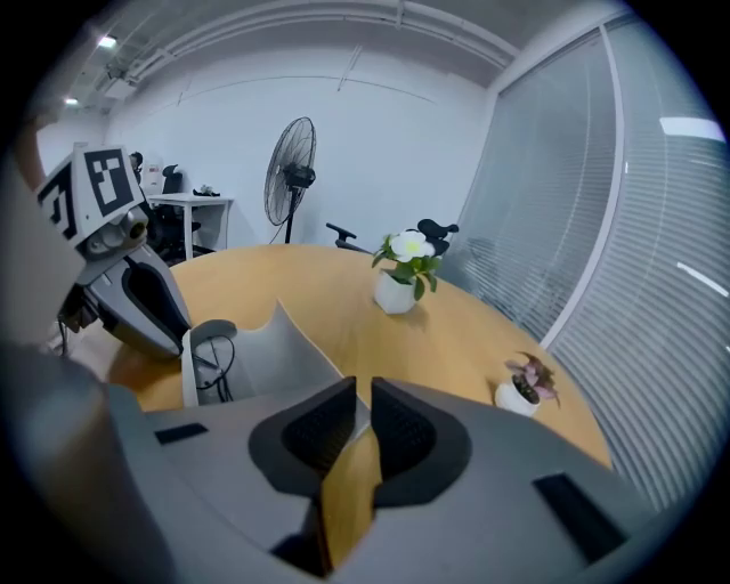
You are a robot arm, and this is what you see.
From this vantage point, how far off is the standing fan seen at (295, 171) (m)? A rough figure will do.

1.00 meters

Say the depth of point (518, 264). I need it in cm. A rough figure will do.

63 centimeters

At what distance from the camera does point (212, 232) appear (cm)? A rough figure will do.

158 centimeters

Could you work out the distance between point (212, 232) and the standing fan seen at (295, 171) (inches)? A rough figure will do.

59 inches

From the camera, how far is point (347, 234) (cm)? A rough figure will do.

125 centimeters

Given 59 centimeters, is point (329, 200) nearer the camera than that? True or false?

False

